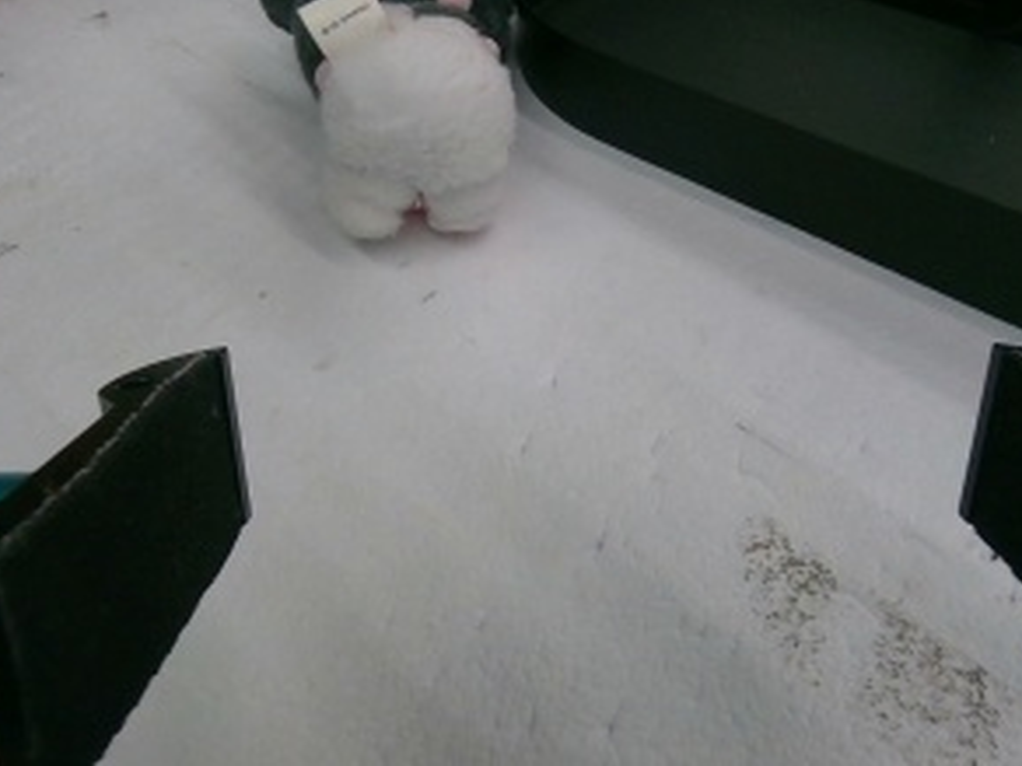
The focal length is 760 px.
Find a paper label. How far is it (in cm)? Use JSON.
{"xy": [344, 19], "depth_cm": 17.7}
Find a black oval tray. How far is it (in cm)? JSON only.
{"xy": [967, 92], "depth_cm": 25.0}
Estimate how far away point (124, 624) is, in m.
0.07
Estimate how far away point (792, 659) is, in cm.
13.7
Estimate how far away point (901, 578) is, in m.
0.14
